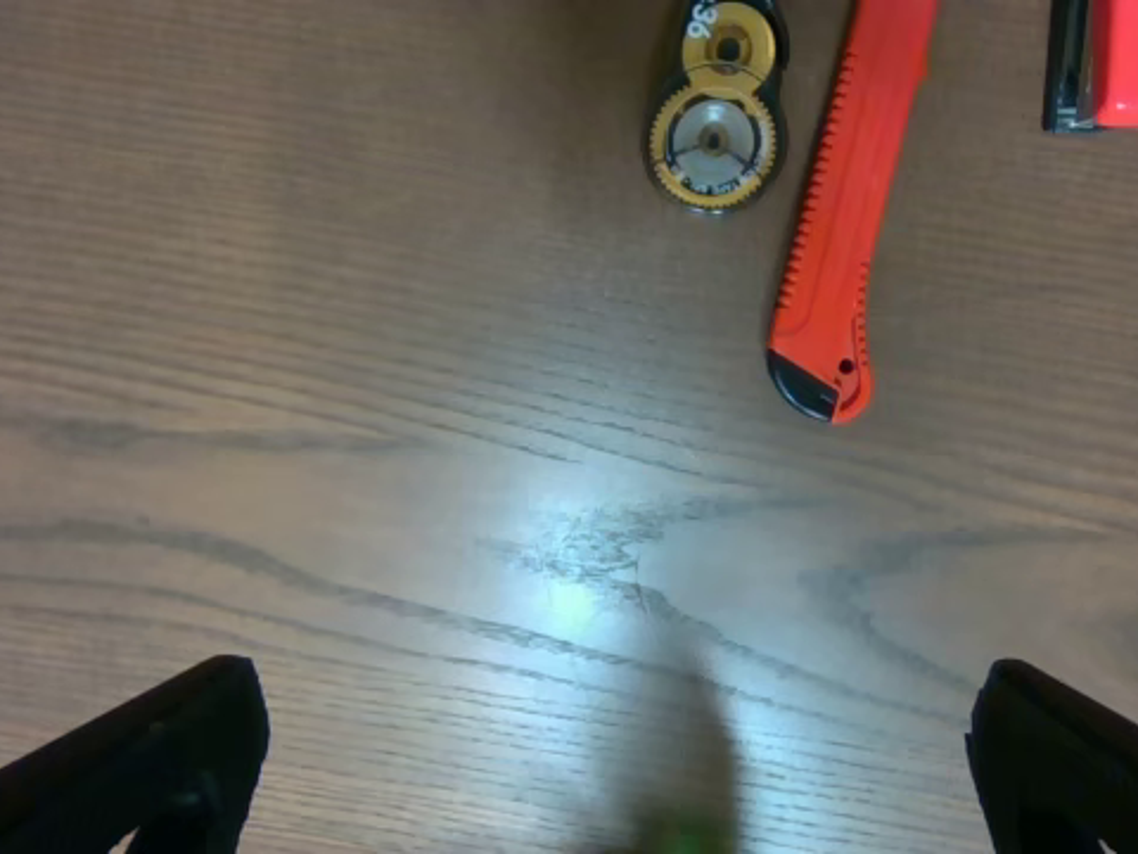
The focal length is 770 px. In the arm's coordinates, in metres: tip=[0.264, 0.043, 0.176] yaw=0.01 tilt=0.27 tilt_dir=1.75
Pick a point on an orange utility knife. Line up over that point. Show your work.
Orange utility knife: pixel (819, 340)
Spot straight below the gripper: (630, 424)
Offset right in the image ≈ 0.062 m
Offset up in the image ≈ 0.032 m
Image right, in the arm's axes = (cos(yaw), sin(yaw)) = (cos(0.01), sin(0.01)) = (1.000, 0.010)
Image up, in the arm's axes = (-sin(yaw), cos(yaw)) = (-0.010, 1.000)
Move = offset right × image right + offset up × image up = 0.062 × (1.000, 0.010) + 0.032 × (-0.010, 1.000) = (0.062, 0.033) m
New position = tip + move = (0.264, 0.043) + (0.062, 0.033) = (0.326, 0.076) m
Length of the move = √(0.062² + 0.033²) = 0.070 m
Lined up to begin with (within 0.02 m)? 0.070 ≥ 0.02, so no
